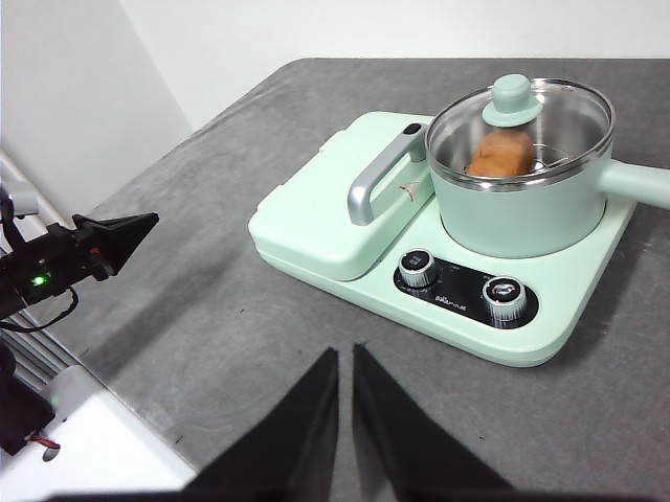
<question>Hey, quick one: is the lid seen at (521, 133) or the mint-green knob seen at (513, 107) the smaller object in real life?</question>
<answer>the mint-green knob</answer>
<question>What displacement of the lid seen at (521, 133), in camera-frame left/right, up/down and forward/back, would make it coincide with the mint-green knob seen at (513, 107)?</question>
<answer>left 0.6 inches, then up 0.6 inches, then back 0.9 inches</answer>
